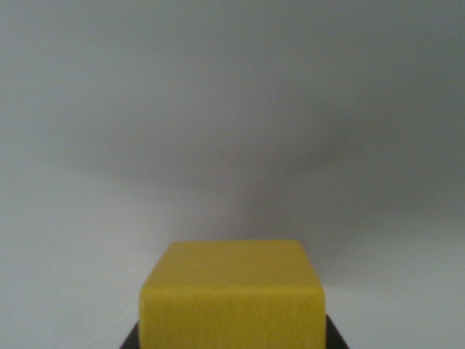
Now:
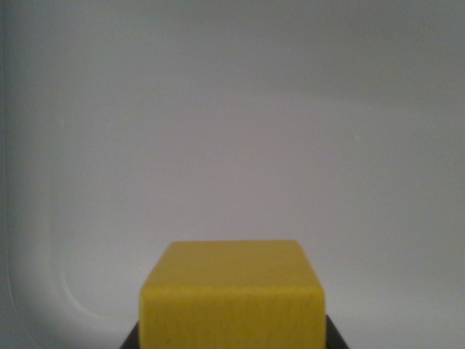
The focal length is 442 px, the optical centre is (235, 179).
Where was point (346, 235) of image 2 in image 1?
[446, 305]
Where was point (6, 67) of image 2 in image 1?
out of view
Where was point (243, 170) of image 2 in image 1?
[240, 172]
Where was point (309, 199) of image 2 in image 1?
[373, 231]
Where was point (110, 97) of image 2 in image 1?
out of view
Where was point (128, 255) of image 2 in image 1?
[11, 339]
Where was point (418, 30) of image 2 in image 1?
out of view
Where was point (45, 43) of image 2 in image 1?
out of view
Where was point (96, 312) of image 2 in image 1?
out of view
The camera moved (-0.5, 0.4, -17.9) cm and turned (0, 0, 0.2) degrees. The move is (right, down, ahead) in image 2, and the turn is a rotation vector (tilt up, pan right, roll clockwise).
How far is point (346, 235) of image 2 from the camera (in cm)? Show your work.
Same point in image 1: (446, 305)
Lens distortion: small
Without the rotation = (446, 305) rotated by (0, 0, -0.2) degrees = (446, 304)
Shift in x = 446 - 346 = 100 px
Pixels from centre = 446 - 235 = 211 px
Depth = (focal length * move right - pixels from centre * move ahead) / shift = (442 * (-0.5) - 211 * (-17.9)) / 100 = (-221 - (-3776.9)) / 100 = 3555.9 / 100 = 35.6 cm
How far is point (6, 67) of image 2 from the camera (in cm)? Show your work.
Same point in image 1: out of view, so can't triangulate
Depth by eye ≈ 34.5 cm
